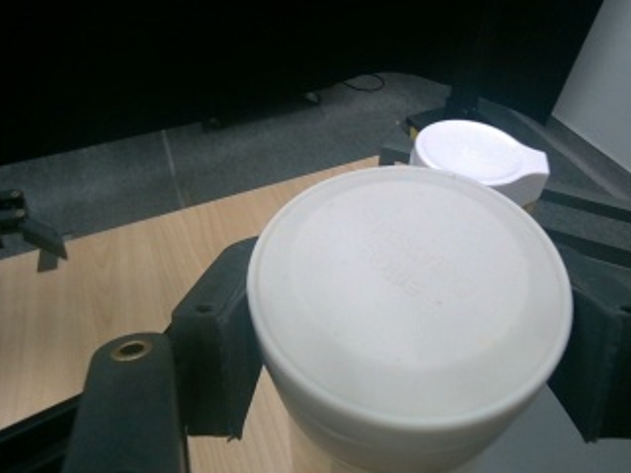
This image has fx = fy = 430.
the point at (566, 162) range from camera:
1.64 m
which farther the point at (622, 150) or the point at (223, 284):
the point at (622, 150)
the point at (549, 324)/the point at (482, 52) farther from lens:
the point at (482, 52)
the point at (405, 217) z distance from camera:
0.09 m
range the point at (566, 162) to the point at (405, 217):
1.87 m
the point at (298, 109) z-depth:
1.90 m
